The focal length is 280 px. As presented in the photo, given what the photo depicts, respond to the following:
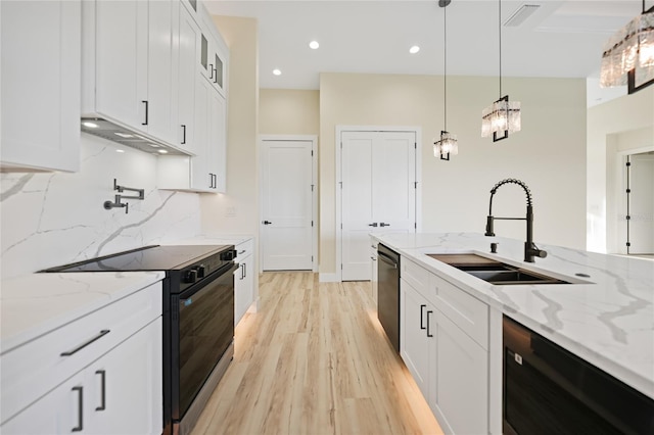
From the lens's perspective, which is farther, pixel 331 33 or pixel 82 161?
pixel 331 33

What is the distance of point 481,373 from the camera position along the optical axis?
3.43 feet

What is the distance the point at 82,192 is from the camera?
5.34 feet

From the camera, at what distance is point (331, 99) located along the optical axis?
15.3ft

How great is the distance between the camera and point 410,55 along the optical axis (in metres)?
4.15

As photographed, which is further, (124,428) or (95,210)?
(95,210)

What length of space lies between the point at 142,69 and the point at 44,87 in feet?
2.15

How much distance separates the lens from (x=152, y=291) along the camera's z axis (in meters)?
1.28

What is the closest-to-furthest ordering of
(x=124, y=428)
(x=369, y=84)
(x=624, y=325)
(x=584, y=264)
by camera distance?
(x=624, y=325) → (x=124, y=428) → (x=584, y=264) → (x=369, y=84)

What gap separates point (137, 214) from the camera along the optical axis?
2141 mm

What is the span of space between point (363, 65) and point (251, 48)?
1849 mm

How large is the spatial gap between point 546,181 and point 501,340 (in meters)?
5.29

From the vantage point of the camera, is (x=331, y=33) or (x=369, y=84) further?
(x=369, y=84)

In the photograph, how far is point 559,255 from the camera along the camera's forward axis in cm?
173

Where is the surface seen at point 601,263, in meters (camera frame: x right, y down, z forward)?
(1.45, 0.25, 1.50)

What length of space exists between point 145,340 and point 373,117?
4399 mm

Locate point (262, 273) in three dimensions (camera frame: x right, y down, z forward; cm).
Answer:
(-119, 102, 520)

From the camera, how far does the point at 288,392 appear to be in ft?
6.20

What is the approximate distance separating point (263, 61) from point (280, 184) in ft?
6.58

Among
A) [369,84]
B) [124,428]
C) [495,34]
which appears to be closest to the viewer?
[124,428]

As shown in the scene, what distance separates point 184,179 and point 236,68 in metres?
1.70

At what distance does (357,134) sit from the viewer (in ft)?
15.4

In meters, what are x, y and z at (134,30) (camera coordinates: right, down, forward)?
(-1.05, -1.03, 1.55)
